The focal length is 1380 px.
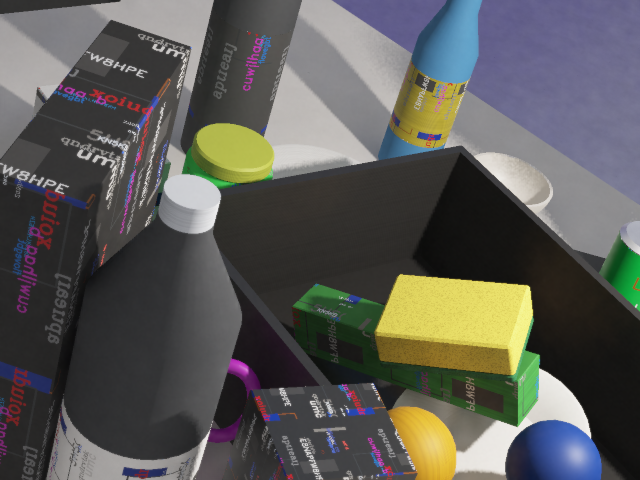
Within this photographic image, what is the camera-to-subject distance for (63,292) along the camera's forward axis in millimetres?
745

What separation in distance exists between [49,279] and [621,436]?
1.789 ft

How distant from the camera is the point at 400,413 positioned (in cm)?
96.3

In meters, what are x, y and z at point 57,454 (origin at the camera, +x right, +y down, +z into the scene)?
(-0.154, 0.125, 0.806)

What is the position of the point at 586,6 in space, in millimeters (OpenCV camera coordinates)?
(716, -628, 3705)

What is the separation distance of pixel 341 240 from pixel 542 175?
28.6 centimetres

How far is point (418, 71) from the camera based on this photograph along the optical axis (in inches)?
51.40

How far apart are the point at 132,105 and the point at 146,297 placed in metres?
0.130

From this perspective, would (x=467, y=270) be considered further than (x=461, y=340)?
Yes

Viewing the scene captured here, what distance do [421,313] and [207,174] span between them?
0.229 m

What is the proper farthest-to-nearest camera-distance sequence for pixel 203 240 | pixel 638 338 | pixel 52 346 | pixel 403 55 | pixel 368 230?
1. pixel 403 55
2. pixel 368 230
3. pixel 638 338
4. pixel 52 346
5. pixel 203 240

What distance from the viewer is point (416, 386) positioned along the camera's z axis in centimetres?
104.2

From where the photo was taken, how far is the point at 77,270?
73.8 centimetres

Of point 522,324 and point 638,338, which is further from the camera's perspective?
point 638,338

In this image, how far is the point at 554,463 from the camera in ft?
3.039

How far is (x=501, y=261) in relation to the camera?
1.178 m

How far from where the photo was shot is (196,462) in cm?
80.7
